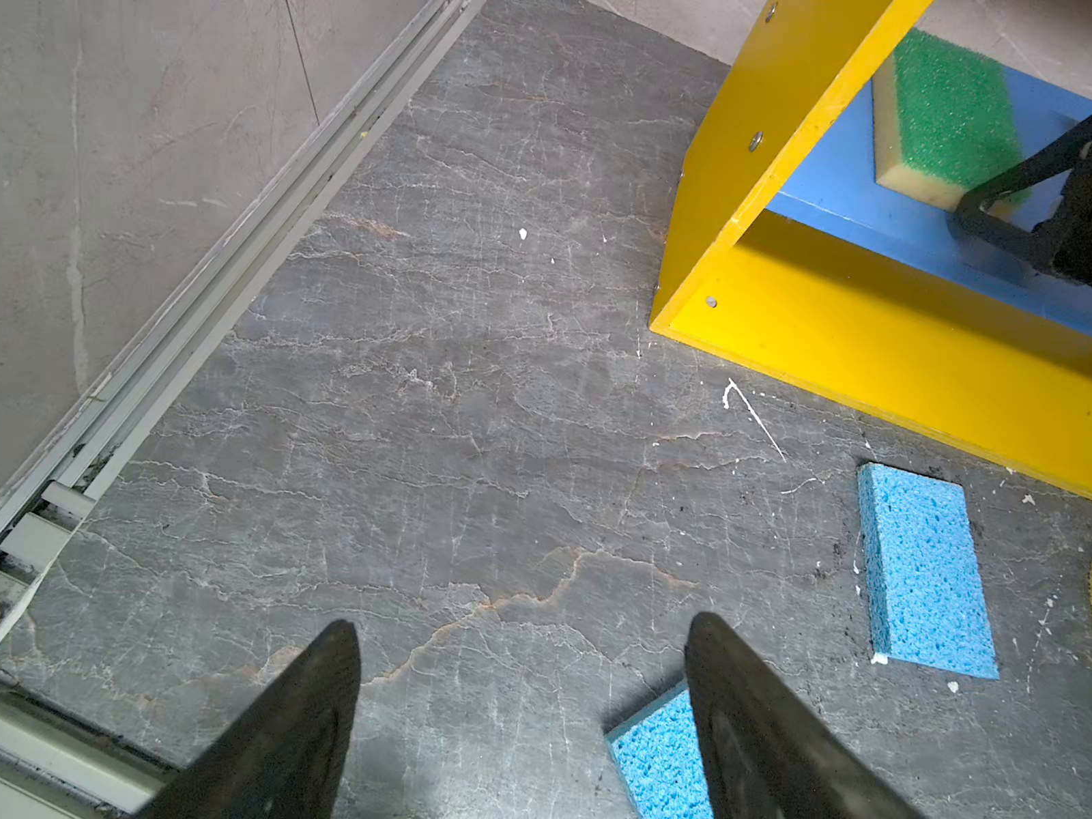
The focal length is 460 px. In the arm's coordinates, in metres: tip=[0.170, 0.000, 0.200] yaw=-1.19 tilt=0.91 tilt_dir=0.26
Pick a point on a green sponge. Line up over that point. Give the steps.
Green sponge: pixel (942, 112)
Going straight down, the gripper lands at: (469, 629)
Error right in the image ≈ 0.241 m
Error up in the image ≈ 0.243 m
Image right, in the arm's axes = (cos(yaw), sin(yaw)) = (cos(-1.19), sin(-1.19)) = (0.372, -0.928)
Image up, in the arm's axes = (-sin(yaw), cos(yaw)) = (0.928, 0.372)
Move = error right * image right + error up * image up = 0.241 * (0.372, -0.928) + 0.243 * (0.928, 0.372) = (0.315, -0.133) m
New position = tip + move = (0.170, 0.000) + (0.315, -0.133) = (0.485, -0.133) m
Distance to move = sqrt(0.315^2 + (-0.133)^2) = 0.342 m
Already lined up (within 0.02 m)? 0.342 >= 0.02, so no
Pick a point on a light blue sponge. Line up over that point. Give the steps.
Light blue sponge: pixel (924, 578)
Going straight down, the gripper lands at: (469, 629)
Error right in the image ≈ 0.306 m
Error up in the image ≈ 0.027 m
Image right, in the arm's axes = (cos(yaw), sin(yaw)) = (cos(-1.19), sin(-1.19)) = (0.372, -0.928)
Image up, in the arm's axes = (-sin(yaw), cos(yaw)) = (0.928, 0.372)
Move = error right * image right + error up * image up = 0.306 * (0.372, -0.928) + 0.027 * (0.928, 0.372) = (0.139, -0.274) m
New position = tip + move = (0.170, 0.000) + (0.139, -0.274) = (0.309, -0.274) m
Distance to move = sqrt(0.139^2 + (-0.274)^2) = 0.307 m
Already lined up (within 0.02 m)? 0.307 >= 0.02, so no
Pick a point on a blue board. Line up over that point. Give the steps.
Blue board: pixel (833, 197)
Going straight down, the gripper lands at: (469, 629)
Error right in the image ≈ 0.176 m
Error up in the image ≈ 0.195 m
Image right, in the arm's axes = (cos(yaw), sin(yaw)) = (cos(-1.19), sin(-1.19)) = (0.372, -0.928)
Image up, in the arm's axes = (-sin(yaw), cos(yaw)) = (0.928, 0.372)
Move = error right * image right + error up * image up = 0.176 * (0.372, -0.928) + 0.195 * (0.928, 0.372) = (0.246, -0.091) m
New position = tip + move = (0.170, 0.000) + (0.246, -0.091) = (0.416, -0.091) m
Distance to move = sqrt(0.246^2 + (-0.091)^2) = 0.262 m
Already lined up (within 0.02 m)? 0.262 >= 0.02, so no
